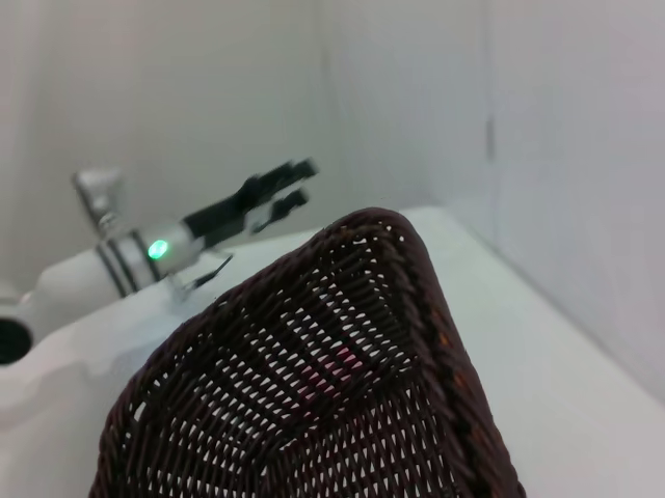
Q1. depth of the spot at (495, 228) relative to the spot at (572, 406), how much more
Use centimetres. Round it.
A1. 22

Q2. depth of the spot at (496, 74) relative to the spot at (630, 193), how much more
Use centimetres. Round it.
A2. 16

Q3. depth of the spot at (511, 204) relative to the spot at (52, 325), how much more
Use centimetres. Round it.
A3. 19

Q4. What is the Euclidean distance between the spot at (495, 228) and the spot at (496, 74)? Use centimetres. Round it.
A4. 19

